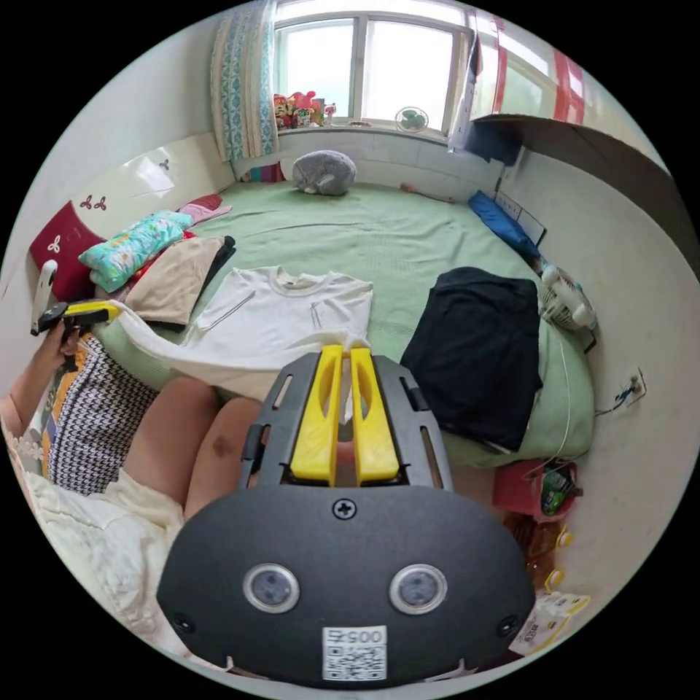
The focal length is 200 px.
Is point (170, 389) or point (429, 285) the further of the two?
point (429, 285)

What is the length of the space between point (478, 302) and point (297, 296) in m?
0.424

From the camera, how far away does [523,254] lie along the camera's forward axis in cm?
74.4

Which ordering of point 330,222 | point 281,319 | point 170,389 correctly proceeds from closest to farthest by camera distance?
1. point 170,389
2. point 281,319
3. point 330,222

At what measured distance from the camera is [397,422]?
75 millimetres

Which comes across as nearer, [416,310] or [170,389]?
[170,389]

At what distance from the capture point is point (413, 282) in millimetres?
520

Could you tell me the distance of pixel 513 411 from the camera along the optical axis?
299 millimetres

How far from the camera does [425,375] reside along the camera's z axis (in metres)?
0.344

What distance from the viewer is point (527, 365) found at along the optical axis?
1.036 feet

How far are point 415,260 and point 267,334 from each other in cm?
48.9

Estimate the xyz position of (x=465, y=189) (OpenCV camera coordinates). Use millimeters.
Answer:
(830, -1212, 1053)

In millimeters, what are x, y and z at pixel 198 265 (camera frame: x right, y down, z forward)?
(-461, -275, 475)

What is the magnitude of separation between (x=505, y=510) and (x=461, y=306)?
35.51 inches

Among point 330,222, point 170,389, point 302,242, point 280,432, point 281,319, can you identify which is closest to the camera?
point 280,432

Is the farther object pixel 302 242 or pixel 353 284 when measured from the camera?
pixel 302 242

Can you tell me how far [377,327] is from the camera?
0.441 metres

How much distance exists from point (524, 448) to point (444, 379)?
28.5 cm

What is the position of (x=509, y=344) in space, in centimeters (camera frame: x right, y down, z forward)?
(31.7, -2.4, 33.8)

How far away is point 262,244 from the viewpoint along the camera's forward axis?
62.9 cm

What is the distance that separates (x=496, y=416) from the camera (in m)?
0.303

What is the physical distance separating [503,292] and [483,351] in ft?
0.584

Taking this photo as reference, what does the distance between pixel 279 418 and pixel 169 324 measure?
611 mm
